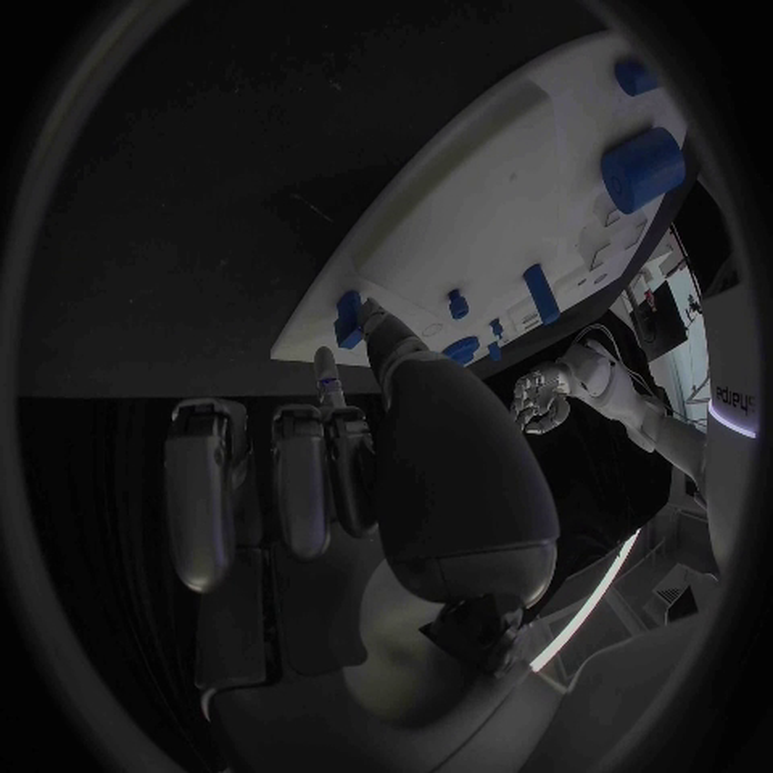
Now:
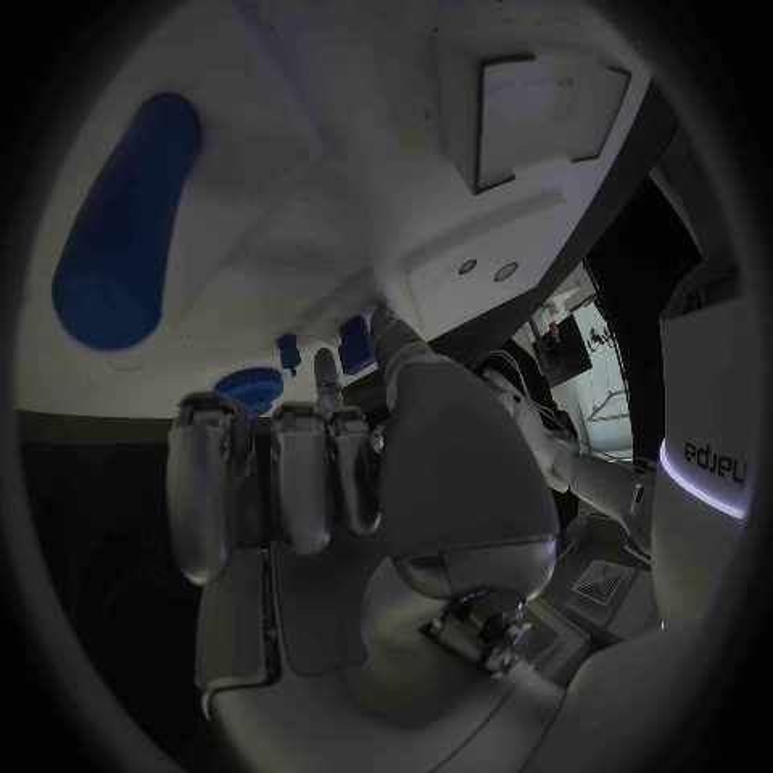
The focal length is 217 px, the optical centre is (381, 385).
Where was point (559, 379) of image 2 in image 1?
[657, 351]
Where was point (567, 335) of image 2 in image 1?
[663, 304]
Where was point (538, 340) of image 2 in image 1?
[635, 310]
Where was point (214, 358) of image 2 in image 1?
[461, 330]
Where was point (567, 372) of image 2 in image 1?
[665, 344]
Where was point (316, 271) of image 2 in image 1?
[523, 292]
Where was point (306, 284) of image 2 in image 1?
[517, 297]
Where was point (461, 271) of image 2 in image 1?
[576, 283]
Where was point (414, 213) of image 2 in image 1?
[562, 270]
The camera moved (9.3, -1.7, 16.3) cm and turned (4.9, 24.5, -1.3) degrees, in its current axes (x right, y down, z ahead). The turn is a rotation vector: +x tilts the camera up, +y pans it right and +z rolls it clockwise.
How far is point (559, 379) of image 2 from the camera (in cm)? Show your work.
In image 1: (657, 351)
Lens distortion: too large to triangulate
Depth: about 118.1 cm
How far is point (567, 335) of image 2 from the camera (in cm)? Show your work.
In image 1: (663, 304)
Lens distortion: too large to triangulate
Depth: about 112.4 cm
